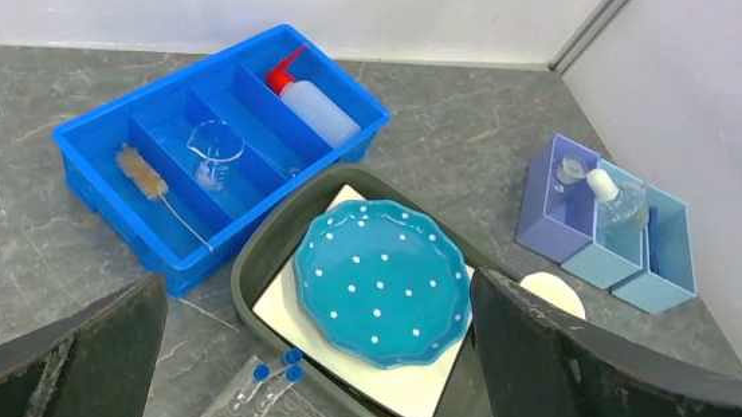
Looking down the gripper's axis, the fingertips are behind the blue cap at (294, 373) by 104 millimetres.
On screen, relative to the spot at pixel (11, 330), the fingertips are higher.
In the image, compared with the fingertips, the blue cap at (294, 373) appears lower.
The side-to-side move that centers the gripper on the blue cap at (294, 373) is 24 millimetres to the left.
